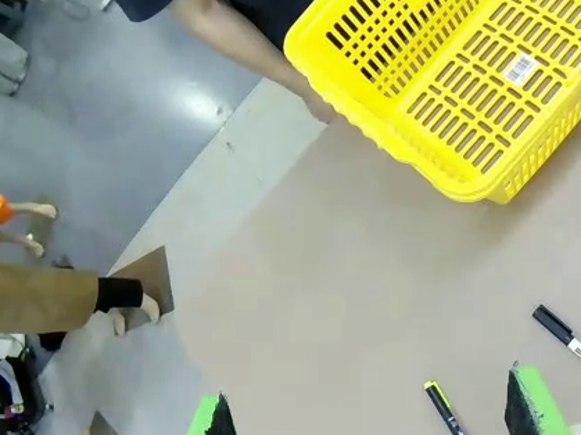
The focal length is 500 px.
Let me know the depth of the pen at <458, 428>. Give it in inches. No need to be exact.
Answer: 19in
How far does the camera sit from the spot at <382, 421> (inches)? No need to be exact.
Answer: 21in
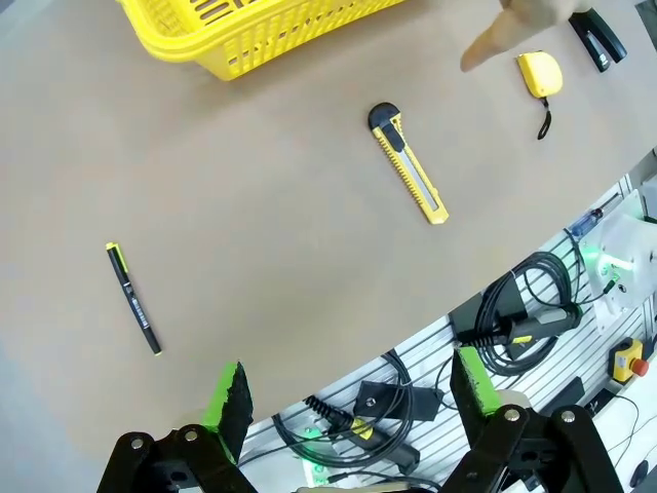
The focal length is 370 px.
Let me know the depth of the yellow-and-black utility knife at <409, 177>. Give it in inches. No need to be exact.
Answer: 15in
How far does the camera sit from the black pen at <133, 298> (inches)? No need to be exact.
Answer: 14in
